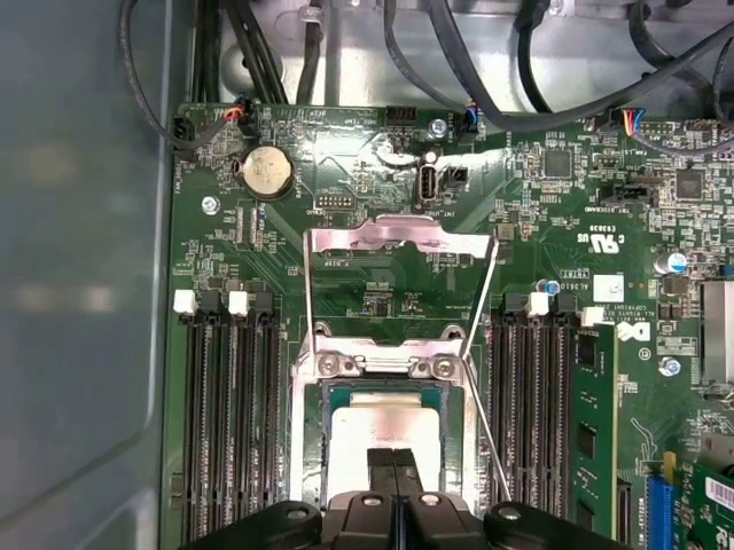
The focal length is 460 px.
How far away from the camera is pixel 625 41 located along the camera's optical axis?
0.210m

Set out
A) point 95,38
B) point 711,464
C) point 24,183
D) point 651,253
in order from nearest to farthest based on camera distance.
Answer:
point 24,183
point 95,38
point 711,464
point 651,253

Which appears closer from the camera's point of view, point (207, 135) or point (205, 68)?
point (207, 135)

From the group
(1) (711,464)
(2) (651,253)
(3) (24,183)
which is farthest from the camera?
(2) (651,253)

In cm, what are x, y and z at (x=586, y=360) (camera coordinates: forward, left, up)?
(17.4, -8.5, -3.1)

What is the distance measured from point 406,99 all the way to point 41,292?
160 millimetres

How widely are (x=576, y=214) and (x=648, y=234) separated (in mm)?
33

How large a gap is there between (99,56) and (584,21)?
20.5 centimetres

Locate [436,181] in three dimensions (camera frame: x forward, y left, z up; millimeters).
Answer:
(177, -28, 38)

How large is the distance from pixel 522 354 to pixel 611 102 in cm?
11.0

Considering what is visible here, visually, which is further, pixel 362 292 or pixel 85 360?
pixel 362 292

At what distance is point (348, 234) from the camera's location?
0.140m

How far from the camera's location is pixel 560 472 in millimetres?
185

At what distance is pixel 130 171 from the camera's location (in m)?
0.158

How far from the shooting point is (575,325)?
182 mm

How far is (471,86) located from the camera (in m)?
0.154

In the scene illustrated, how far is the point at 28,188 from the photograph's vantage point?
10.8 centimetres

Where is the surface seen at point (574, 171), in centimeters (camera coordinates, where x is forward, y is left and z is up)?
(19.4, -9.0, 4.6)

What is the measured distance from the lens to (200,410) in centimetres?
18.2

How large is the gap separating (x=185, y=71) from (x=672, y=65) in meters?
0.203

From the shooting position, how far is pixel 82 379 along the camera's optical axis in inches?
5.24

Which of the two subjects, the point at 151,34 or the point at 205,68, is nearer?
the point at 151,34

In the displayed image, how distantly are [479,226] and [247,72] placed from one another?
0.413 ft
